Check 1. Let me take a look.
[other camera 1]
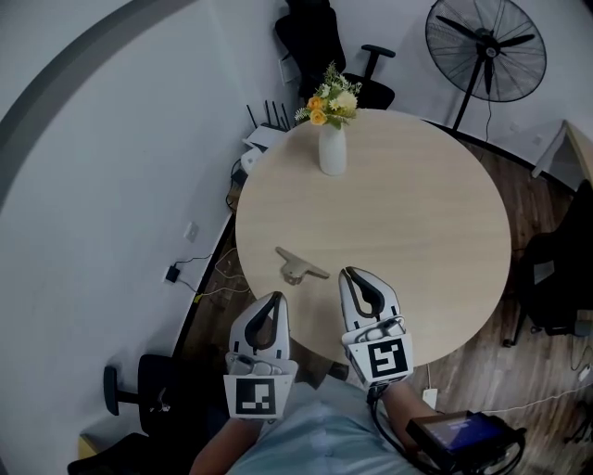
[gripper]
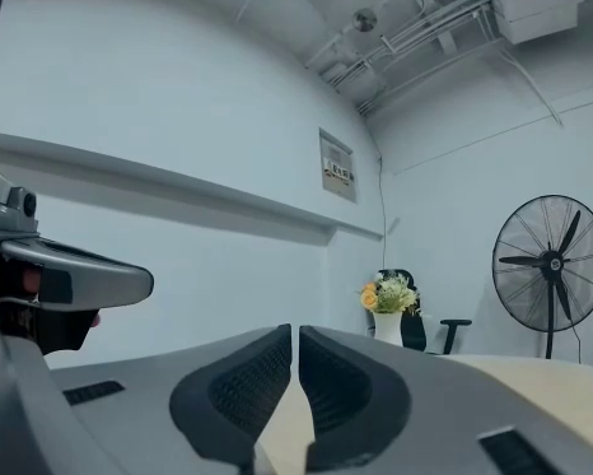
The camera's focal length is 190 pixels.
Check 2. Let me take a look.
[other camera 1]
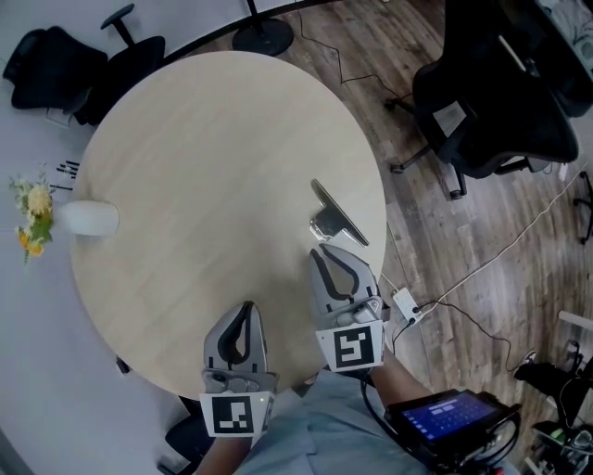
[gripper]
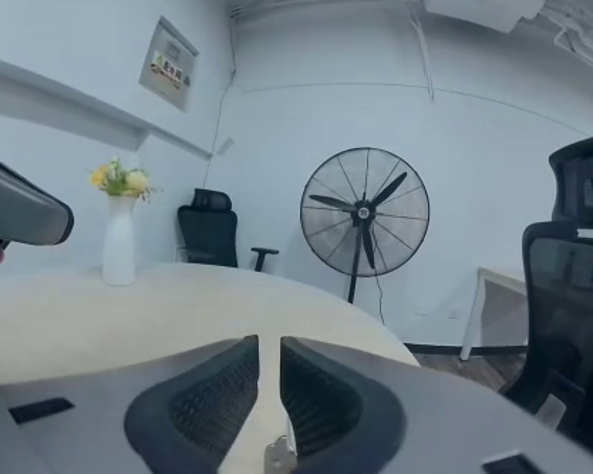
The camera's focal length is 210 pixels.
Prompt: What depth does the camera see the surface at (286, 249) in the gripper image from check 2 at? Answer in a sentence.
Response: Its depth is about 71.8 in.

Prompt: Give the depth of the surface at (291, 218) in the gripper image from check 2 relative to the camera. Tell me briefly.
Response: Close to 70.7 in.

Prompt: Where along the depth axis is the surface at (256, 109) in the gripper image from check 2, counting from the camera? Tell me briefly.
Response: Looks like 70.0 in.

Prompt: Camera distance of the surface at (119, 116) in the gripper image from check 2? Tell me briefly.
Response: Somewhere near 35.2 in.

